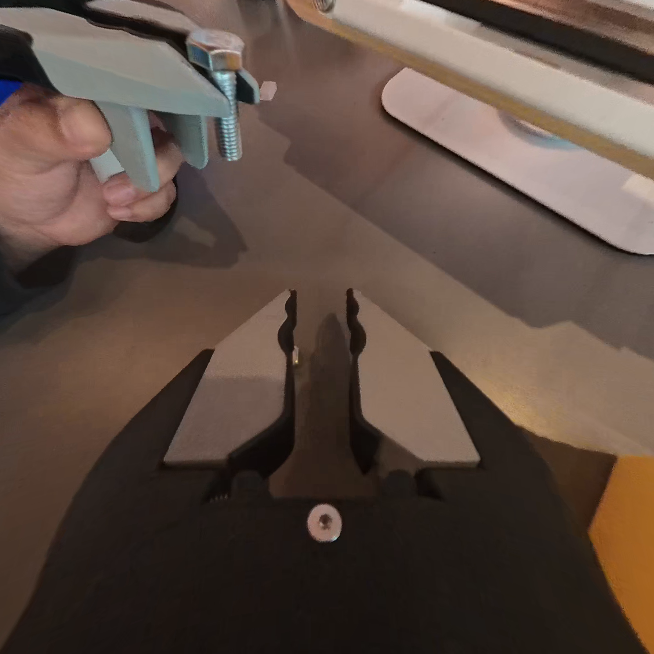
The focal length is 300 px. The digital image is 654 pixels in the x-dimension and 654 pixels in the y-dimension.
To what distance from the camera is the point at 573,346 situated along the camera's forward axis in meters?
0.163

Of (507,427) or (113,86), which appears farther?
(113,86)

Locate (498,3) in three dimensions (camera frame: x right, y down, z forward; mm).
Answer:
(64, -121, 108)

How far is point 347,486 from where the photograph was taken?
155 mm

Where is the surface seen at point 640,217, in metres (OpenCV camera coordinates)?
(0.185, -0.065, 0.176)

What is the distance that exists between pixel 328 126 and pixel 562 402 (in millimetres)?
246

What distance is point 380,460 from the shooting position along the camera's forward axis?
0.071 m

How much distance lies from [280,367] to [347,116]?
0.235m

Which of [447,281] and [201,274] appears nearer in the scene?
[447,281]

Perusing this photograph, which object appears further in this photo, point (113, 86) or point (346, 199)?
point (346, 199)

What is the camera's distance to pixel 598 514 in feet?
0.451

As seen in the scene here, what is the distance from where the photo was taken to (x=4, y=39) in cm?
9.3

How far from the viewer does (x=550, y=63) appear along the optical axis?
0.109m

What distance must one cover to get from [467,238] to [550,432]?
0.389ft

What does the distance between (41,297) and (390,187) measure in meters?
0.267

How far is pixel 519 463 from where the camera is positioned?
0.213 ft

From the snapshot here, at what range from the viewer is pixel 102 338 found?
0.198 meters
